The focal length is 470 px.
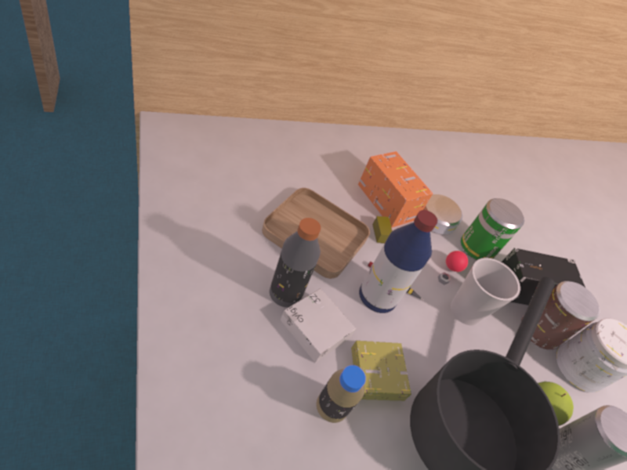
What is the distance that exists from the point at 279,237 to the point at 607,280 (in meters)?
0.689

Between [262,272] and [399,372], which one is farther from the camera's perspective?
[262,272]

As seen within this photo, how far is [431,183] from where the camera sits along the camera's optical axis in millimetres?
1033

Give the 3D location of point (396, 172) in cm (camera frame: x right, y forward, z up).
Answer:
(15.8, 89.9, 11.9)

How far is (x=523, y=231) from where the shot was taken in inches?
39.55

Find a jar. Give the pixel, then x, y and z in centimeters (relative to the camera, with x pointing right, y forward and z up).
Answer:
[595,356], at (43.4, 72.4, -18.7)

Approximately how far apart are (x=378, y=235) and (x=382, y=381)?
29.3 centimetres

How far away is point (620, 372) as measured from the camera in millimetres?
713

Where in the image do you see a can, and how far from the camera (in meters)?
(444,213), 0.925 meters

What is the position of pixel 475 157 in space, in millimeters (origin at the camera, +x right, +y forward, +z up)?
(393, 1142, 190)

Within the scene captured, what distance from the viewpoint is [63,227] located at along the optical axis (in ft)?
5.679

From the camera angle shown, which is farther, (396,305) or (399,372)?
(396,305)

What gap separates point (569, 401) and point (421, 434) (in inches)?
9.35

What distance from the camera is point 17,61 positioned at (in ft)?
7.412

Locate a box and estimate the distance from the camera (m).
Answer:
[382,370], 0.681 m

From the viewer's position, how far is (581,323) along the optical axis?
0.739 m

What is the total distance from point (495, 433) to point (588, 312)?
244mm

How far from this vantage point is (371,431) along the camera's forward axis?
0.647 m

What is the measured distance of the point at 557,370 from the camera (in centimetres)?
79.1

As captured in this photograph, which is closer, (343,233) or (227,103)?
(343,233)
